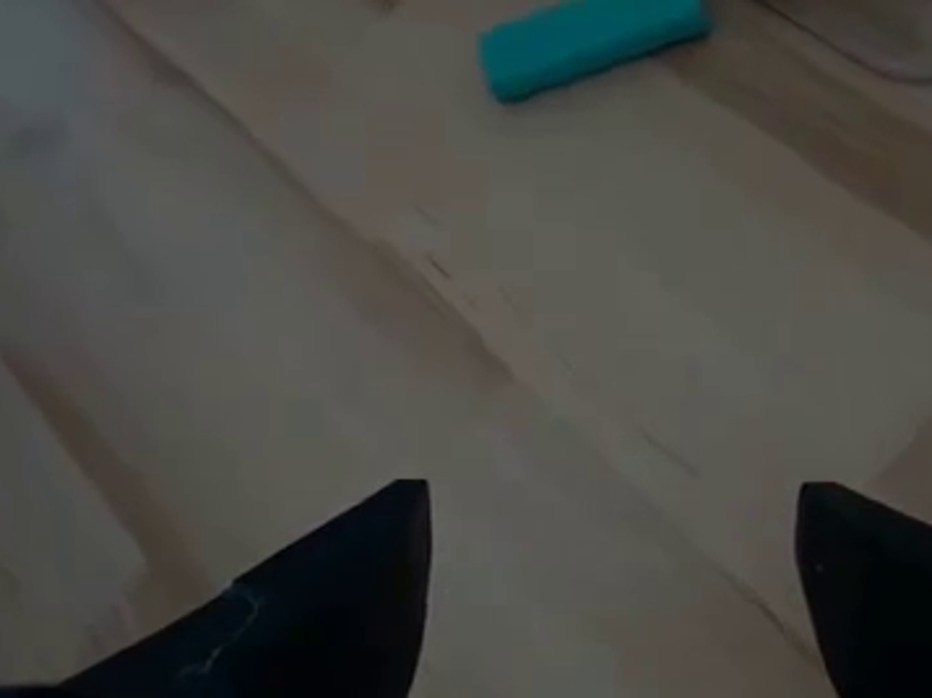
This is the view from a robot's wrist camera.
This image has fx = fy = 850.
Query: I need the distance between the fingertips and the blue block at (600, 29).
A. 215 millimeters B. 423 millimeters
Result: A
